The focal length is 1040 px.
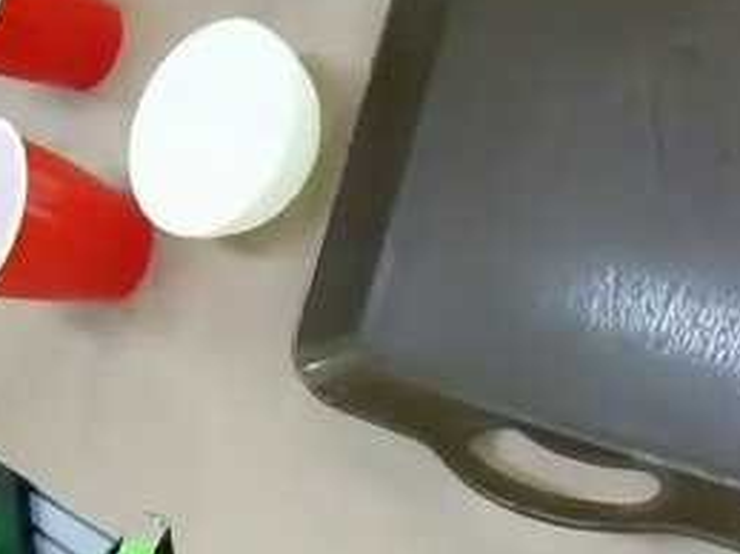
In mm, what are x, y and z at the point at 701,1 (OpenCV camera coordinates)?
(142, -119, 421)

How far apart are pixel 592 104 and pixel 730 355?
0.128 metres

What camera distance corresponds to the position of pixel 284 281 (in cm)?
53.1

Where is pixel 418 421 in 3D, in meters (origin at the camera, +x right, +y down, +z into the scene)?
(0.021, 0.063, 0.448)

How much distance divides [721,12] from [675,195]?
83 millimetres

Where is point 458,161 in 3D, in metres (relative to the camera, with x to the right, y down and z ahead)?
(0.041, -0.054, 0.479)

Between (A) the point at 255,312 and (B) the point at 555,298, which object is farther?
(A) the point at 255,312

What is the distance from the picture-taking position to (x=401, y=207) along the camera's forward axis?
0.493 metres

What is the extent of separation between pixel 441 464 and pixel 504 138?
0.150m

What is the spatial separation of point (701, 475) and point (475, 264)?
14.1 centimetres

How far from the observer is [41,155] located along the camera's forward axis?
0.524 meters

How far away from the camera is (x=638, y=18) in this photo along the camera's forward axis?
0.437 m

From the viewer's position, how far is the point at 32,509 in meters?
0.852

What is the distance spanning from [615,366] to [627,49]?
13.9cm

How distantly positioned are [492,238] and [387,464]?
0.379 ft

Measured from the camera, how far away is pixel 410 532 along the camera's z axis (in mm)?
463

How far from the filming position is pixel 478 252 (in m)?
0.465

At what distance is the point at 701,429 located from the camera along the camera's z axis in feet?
1.285

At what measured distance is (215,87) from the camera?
1.727ft
